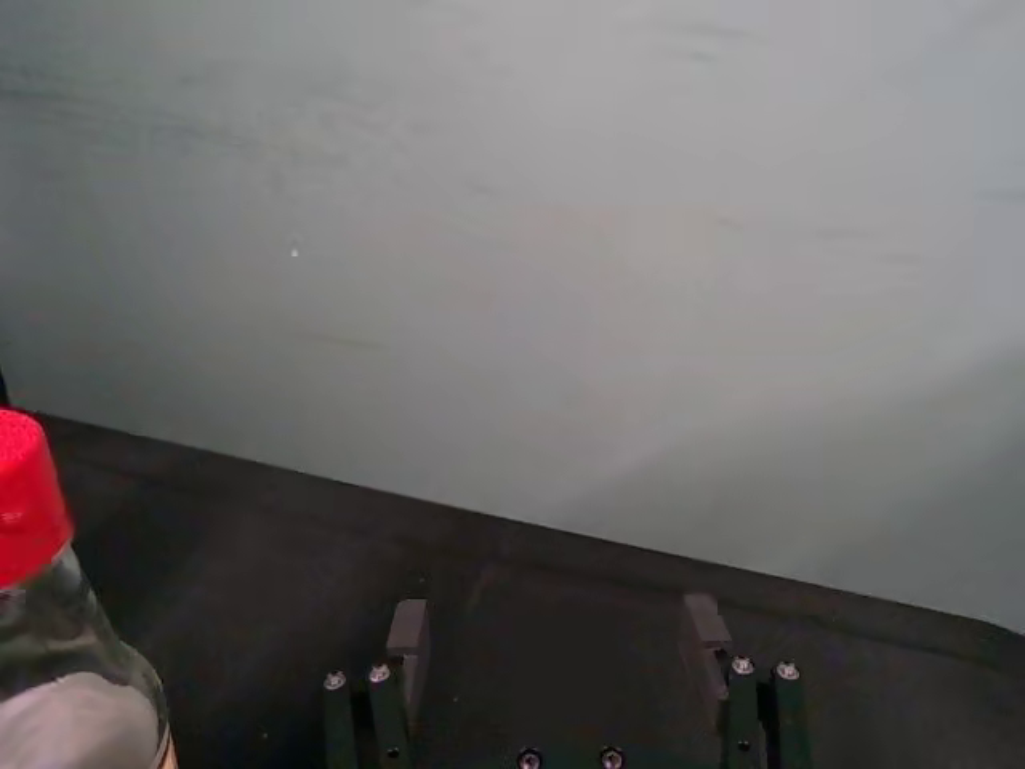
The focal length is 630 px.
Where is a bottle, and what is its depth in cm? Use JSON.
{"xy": [84, 705], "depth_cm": 12.6}
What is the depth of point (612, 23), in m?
0.504
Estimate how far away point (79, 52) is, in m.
0.599
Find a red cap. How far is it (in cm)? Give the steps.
Location: (34, 516)
Opposite edges: (36, 422), (36, 572)
Apparent size = 572 − 422 = 150 px
Physical size ≈ 2.8 cm
Depth = focal length × physical size / apparent size = 630 × 2.8 / 150 = 11.8 cm
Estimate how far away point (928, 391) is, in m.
0.584
